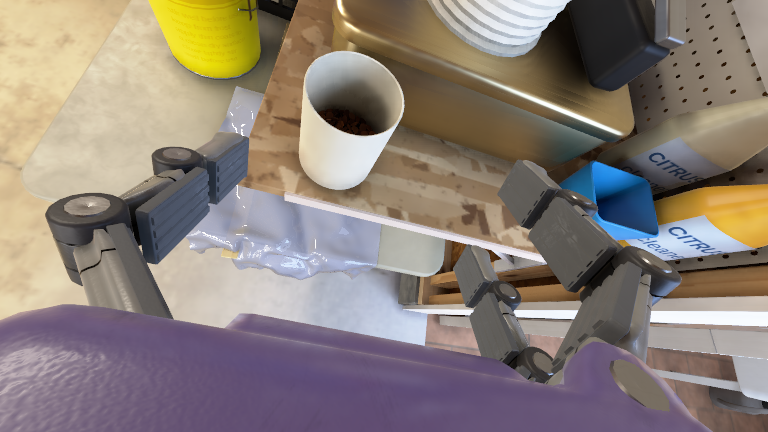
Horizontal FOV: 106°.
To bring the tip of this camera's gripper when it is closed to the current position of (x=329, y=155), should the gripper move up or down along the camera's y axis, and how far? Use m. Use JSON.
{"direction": "up", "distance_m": 0.040}

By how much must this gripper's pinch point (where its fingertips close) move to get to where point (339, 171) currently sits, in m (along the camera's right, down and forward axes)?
(-0.035, -0.030, 0.123)

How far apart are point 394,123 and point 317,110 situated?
91mm

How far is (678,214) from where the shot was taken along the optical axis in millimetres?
343

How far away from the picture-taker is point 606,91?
328 millimetres

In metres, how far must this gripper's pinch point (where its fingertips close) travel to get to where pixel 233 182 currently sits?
0.063

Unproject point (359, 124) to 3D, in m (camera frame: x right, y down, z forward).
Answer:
(-0.026, -0.096, 0.305)

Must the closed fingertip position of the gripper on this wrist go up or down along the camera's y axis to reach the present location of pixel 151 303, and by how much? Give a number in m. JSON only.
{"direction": "down", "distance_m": 0.029}

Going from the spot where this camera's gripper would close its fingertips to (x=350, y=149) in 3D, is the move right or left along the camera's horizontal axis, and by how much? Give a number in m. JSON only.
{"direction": "left", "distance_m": 0.021}

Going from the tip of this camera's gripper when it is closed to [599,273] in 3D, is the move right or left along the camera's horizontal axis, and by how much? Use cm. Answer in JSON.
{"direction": "right", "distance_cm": 7.4}

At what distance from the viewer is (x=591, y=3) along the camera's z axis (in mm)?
320

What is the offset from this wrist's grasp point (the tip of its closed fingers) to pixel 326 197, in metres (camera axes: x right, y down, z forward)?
(-0.056, -0.008, 0.165)

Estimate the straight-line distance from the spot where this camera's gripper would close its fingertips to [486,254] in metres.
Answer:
0.073

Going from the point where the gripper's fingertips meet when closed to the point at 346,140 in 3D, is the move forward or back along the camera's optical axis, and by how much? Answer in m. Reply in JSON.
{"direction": "forward", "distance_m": 0.074}

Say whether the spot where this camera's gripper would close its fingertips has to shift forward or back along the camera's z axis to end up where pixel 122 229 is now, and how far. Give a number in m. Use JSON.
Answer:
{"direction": "back", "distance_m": 0.075}

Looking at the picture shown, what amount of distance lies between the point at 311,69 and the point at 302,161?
0.315 ft

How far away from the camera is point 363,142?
0.224 meters

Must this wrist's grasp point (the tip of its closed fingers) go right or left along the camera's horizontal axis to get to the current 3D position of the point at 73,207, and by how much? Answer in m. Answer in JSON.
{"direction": "left", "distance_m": 0.070}

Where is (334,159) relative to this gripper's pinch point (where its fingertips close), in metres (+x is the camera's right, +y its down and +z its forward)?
(-0.037, -0.037, 0.104)

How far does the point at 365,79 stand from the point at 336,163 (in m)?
0.081
